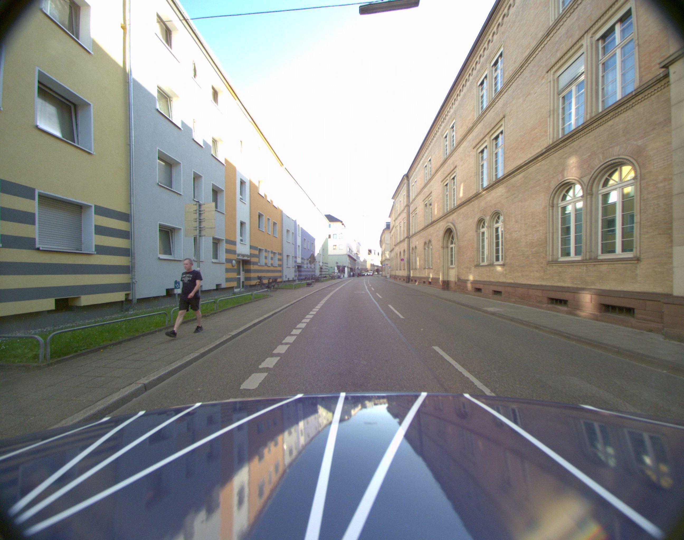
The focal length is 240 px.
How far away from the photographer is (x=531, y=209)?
9.61m

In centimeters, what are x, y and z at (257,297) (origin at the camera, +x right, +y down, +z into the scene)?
(-484, 140, 1354)

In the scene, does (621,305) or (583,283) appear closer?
(621,305)

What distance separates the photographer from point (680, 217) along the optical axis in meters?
4.91

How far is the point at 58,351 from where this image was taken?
431cm

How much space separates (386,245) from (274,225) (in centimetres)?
4618

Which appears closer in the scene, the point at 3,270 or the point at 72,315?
the point at 3,270

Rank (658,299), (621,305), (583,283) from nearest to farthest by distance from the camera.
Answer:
(658,299) < (621,305) < (583,283)

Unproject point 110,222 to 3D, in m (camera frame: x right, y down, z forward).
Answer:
(-6.94, -1.50, 7.15)

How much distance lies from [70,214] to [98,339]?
12.7 feet

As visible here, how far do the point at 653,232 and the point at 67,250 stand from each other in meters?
14.6

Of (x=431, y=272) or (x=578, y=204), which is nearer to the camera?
(x=578, y=204)

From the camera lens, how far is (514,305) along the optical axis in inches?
412

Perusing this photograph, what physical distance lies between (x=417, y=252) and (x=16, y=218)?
88.9 feet

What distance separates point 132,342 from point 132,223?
468cm

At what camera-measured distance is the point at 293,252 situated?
27434 millimetres

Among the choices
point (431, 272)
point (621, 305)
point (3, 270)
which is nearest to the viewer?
point (3, 270)

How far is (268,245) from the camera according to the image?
2026 cm

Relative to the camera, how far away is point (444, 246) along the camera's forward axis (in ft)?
63.2

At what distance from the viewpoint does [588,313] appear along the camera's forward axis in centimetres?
719

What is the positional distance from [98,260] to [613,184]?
48.8 ft

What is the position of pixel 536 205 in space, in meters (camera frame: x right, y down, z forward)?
(7.50, -2.63, 9.32)

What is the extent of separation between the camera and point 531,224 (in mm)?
9600
